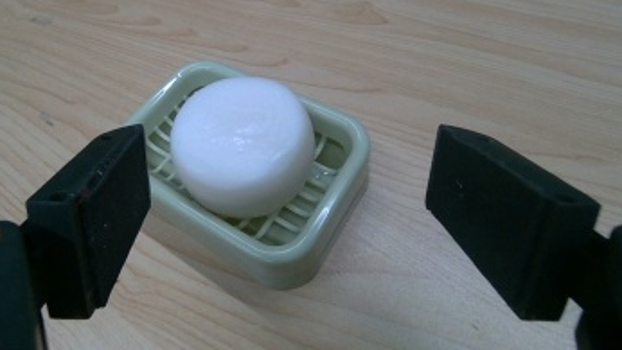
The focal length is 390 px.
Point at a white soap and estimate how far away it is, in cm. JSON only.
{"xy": [241, 140], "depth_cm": 17.0}
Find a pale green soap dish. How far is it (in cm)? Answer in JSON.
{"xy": [277, 245], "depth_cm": 17.3}
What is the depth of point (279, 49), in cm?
27.7
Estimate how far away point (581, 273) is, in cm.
6.7
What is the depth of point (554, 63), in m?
0.234
